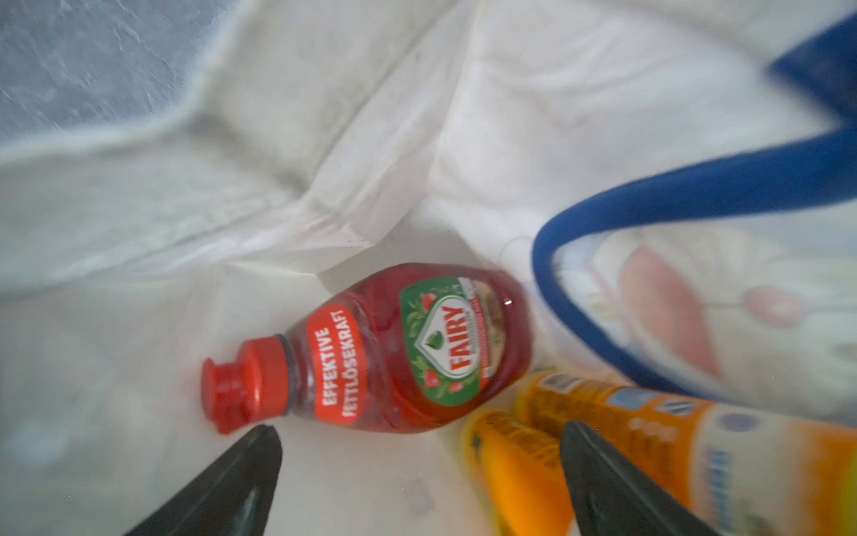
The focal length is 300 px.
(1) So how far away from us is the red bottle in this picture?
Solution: 15.8cm
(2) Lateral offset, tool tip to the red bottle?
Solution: Left: 0.2cm
